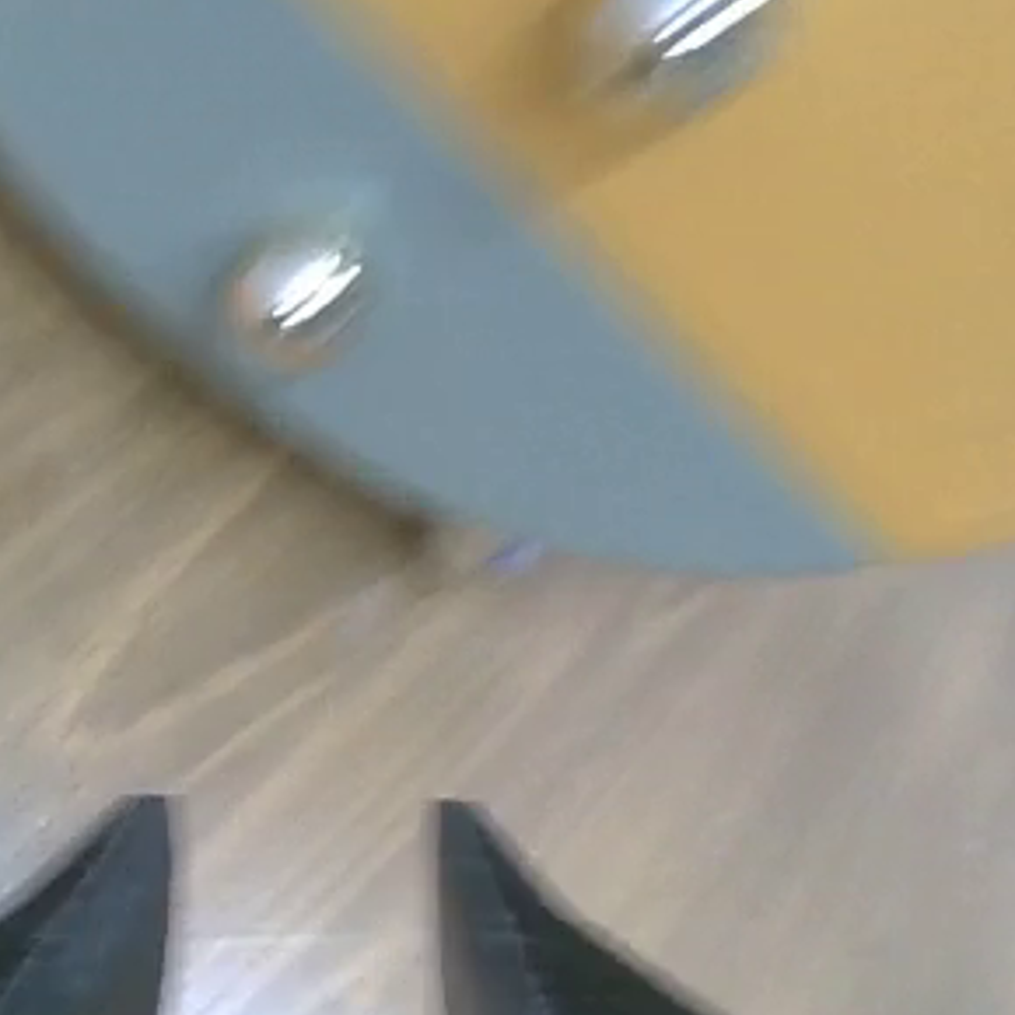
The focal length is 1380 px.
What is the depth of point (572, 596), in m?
0.338
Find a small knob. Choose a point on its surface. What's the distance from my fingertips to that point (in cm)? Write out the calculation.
Where the fingertips would meet: at (300, 830), depth ≈ 14.9 cm
Small knob: at (299, 288), depth ≈ 21.4 cm
Forward = object depth - fingertip depth = 21.4 - 14.9 = 6.5 cm
Right of the fingertips ≈ -0.3 cm
Down from the fingertips ≈ -7.6 cm
Total distance = √(forward² + right² + down²) = √(6.5² + (-0.3)² + (-7.6)²) = 10.0 cm
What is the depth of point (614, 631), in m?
0.345
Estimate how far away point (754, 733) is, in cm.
37.2
